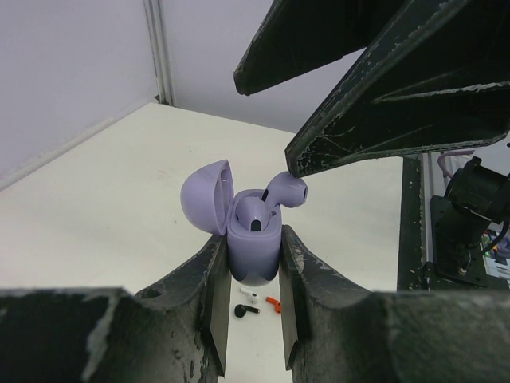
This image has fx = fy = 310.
object width the lavender earbud at (252, 211) = 1.3 centimeters.
the lavender charging case at (209, 203) camera depth = 11.2 centimeters.
distance the lavender charging case at (209, 203) to the lavender earbud at (252, 211) = 1.6 centimeters.
